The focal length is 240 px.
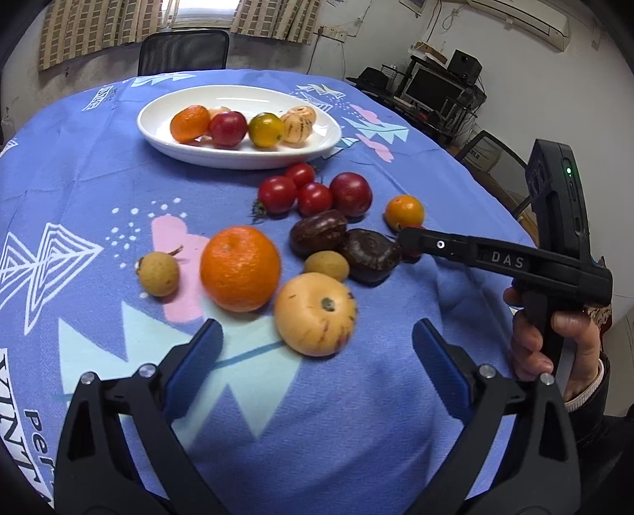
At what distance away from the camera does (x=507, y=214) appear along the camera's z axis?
35.3 cm

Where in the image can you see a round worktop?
(99, 189)

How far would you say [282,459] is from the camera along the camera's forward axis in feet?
0.274

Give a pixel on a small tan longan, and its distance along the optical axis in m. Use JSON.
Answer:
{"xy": [158, 272], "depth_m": 0.110}

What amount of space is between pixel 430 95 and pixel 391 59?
40.4 centimetres

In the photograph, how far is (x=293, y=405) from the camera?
0.340 ft

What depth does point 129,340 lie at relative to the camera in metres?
0.096

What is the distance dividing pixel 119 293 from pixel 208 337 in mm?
76

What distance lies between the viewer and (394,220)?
21.3 cm

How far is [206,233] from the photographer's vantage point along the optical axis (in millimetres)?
161

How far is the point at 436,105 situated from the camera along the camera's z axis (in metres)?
1.316

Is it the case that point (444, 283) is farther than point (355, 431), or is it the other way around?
point (444, 283)

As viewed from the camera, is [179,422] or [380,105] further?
[380,105]

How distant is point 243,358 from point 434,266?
177mm

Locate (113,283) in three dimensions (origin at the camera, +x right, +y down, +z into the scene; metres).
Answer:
(-0.128, 0.020, 0.112)

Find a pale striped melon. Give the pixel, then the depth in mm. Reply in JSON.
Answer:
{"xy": [315, 312], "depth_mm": 114}

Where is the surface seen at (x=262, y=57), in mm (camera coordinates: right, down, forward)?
(-312, -1109, 1038)

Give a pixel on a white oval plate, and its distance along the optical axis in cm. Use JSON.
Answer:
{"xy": [158, 130], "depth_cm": 21.2}

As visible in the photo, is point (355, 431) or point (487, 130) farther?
point (487, 130)

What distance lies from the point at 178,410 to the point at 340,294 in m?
0.095

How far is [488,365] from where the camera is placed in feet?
0.212
